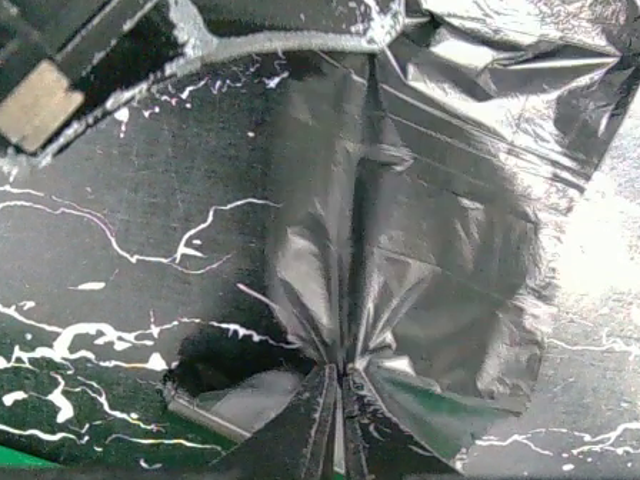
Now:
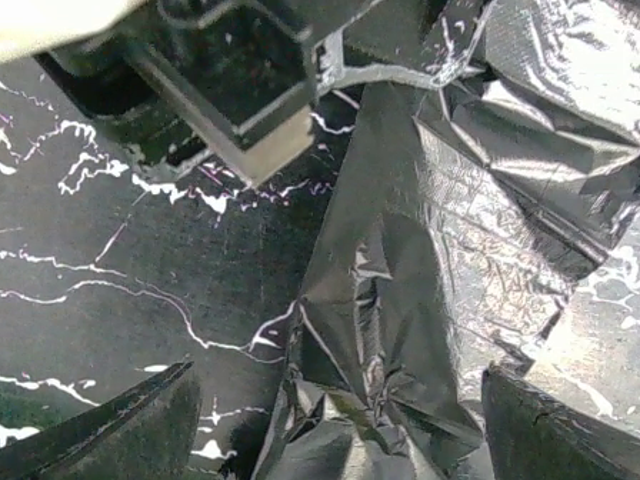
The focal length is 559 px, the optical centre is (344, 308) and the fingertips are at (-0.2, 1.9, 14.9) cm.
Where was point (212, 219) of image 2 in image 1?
[116, 128]
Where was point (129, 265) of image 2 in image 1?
[43, 183]
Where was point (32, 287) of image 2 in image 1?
out of view
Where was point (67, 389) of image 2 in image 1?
[10, 311]
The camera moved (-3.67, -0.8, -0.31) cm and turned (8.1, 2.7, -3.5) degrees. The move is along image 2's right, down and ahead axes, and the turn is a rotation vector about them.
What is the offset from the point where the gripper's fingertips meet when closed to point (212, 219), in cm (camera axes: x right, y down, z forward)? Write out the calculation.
In image 1: (116, 128)
Lens distortion: small
With the camera's turn undone = (116, 128) rotated by (-8.1, -2.7, 3.5) degrees = (103, 195)
Shift in x = 103 − 212 = -109 px
Pixels from centre = 103 − 344 = -241 px
Depth = (focal length × move right − pixels from centre × move ahead) / shift = (559 × (-3.67) − (-241) × (-0.31)) / (-109) = (-2051.53 − 74.71) / (-109) = -2126.24 / (-109) = 19.5 cm
Right of the camera = (x − centre x) × depth / focal length = (212 − 344) × 19.5 / 559 = -4.6 cm
Down from the camera = (y − centre y) × depth / focal length = (219 − 308) × 19.5 / 559 = -3.1 cm
Offset = (right, down, depth) − fingertips = (-4.6, -3.1, 19.5) − (-0.2, 1.9, 14.9) = (-4.4, -5.0, 4.6) cm
Would closing now pinch that exact spot? no
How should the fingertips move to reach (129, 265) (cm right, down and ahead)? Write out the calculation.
In image 1: (43, 183)
Lens distortion: small
With the camera's turn undone = (43, 183) rotated by (-8.1, -2.7, 3.5) degrees = (22, 243)
Shift in x = 22 − 129 = -107 px
Pixels from centre = 22 − 344 = -322 px
Depth = (focal length × move right − pixels from centre × move ahead) / shift = (559 × (-3.67) − (-322) × (-0.31)) / (-107) = (-2051.53 − 99.82) / (-107) = -2151.35 / (-107) = 20.1 cm
Right of the camera = (x − centre x) × depth / focal length = (129 − 344) × 20.1 / 559 = -7.7 cm
Down from the camera = (y − centre y) × depth / focal length = (265 − 308) × 20.1 / 559 = -1.5 cm
Offset = (right, down, depth) − fingertips = (-7.7, -1.5, 20.1) − (-0.2, 1.9, 14.9) = (-7.5, -3.4, 5.2) cm
Would closing now pinch that exact spot? no
